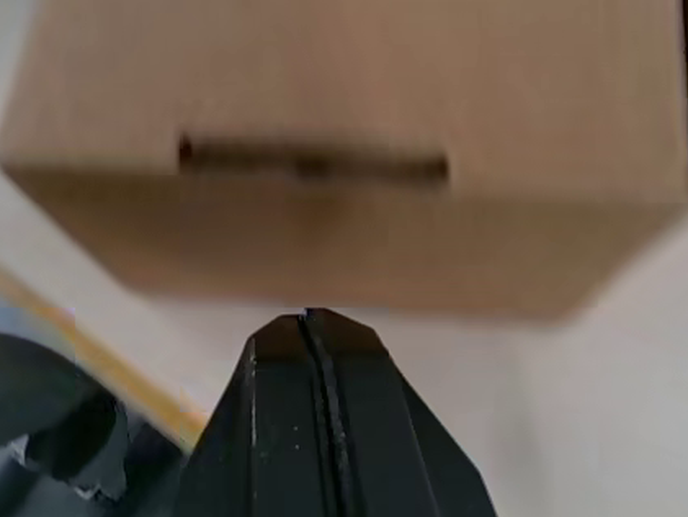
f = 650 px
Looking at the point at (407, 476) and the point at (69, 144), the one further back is the point at (69, 144).
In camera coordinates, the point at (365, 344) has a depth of 8.2 cm.
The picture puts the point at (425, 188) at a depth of 8.8 cm.
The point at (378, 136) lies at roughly 9.0 cm from the camera.
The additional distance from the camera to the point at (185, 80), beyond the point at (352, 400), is 2.7 cm.
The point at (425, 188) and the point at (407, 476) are 4.1 cm apart.
